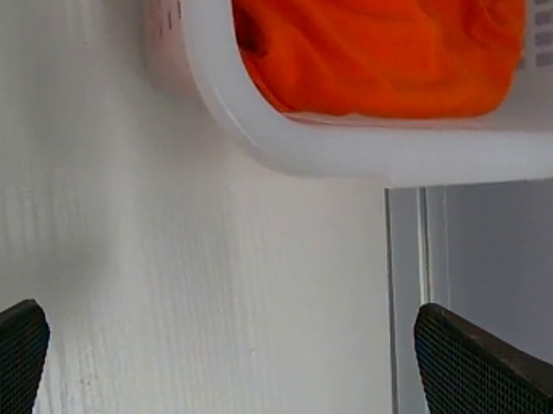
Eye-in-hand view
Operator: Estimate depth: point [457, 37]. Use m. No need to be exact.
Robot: 0.29 metres
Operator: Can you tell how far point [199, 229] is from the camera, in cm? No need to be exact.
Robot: 26 centimetres
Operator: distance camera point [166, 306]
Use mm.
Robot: 254 millimetres
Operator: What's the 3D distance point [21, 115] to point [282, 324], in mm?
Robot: 144 millimetres
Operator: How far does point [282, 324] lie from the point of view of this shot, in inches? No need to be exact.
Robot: 11 inches
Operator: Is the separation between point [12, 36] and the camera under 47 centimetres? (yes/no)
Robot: yes
